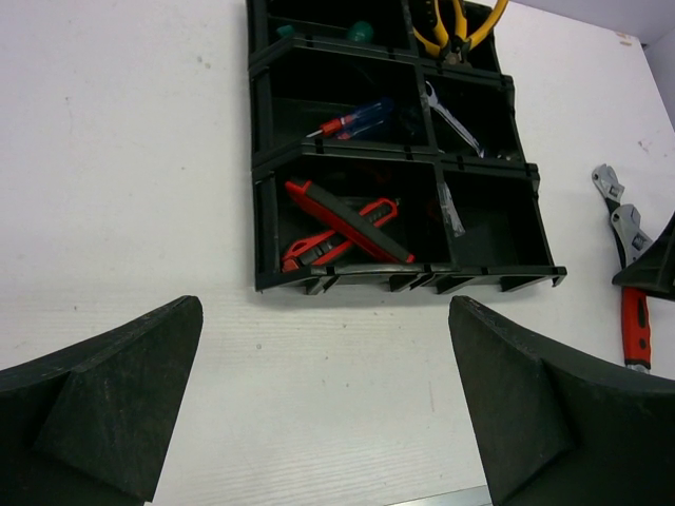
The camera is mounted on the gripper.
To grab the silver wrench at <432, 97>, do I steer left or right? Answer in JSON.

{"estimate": "right"}

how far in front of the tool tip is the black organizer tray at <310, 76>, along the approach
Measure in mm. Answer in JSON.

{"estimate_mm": 343}

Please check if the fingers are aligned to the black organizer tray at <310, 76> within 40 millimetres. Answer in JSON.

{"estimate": false}

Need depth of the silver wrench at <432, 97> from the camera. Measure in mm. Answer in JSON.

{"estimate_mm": 458}

